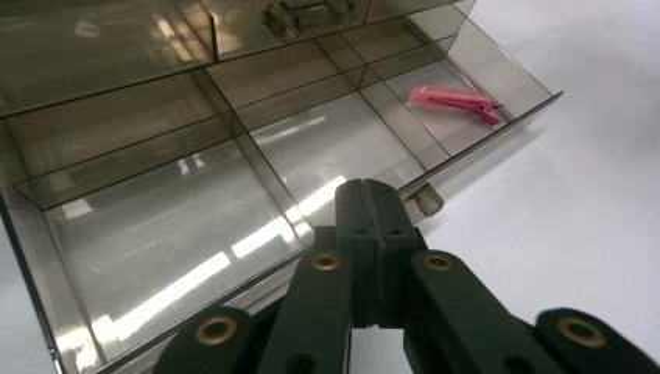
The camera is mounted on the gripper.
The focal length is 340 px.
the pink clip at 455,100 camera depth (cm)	18
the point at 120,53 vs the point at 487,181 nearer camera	point at 120,53
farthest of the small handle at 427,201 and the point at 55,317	small handle at 427,201
